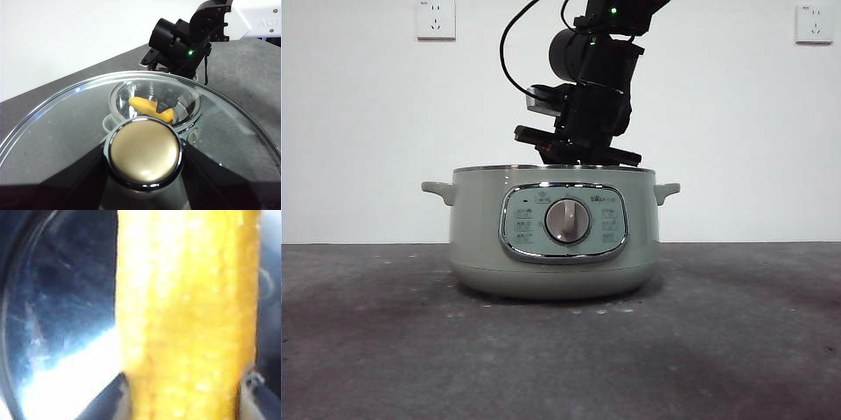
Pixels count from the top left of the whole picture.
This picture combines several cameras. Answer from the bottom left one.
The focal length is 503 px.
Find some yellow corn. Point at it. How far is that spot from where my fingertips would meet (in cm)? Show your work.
Where the fingertips would meet: pixel (189, 386), depth ≈ 13.4 cm
Yellow corn: pixel (187, 247), depth ≈ 12.4 cm
Forward = object depth - fingertip depth = 12.4 - 13.4 = -1.0 cm
Right of the fingertips ≈ -0.1 cm
Down from the fingertips ≈ -3.6 cm
Straight-line distance = sqrt(forward^2 + right^2 + down^2) = sqrt((-1.0)^2 + (-0.1)^2 + (-3.6)^2) = 3.7 cm
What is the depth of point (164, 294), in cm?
12.6
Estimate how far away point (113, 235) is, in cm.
19.2
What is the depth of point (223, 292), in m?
0.126
